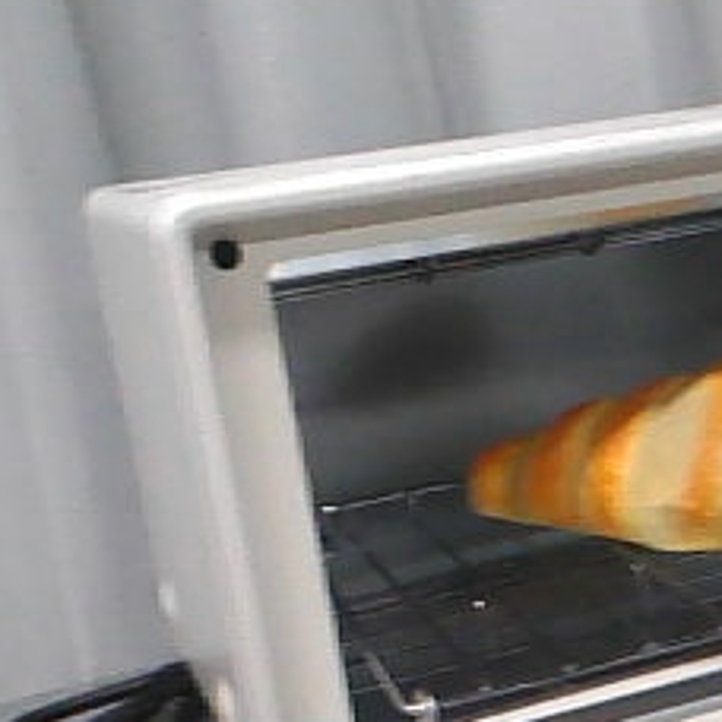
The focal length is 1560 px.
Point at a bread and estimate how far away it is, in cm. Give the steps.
Location: (720, 457)
Opposite edges: (710, 373), (719, 547)
Size in the image = sqrt((719 - 710)^2 + (547 - 373)^2) = 174 px
Physical size: about 5.4 cm
Depth = focal length * physical size / size in the image = 1560 * 5.4 / 174 = 48.4 cm
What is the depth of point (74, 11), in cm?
66.2
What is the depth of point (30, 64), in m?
0.635
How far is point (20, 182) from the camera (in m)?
0.638
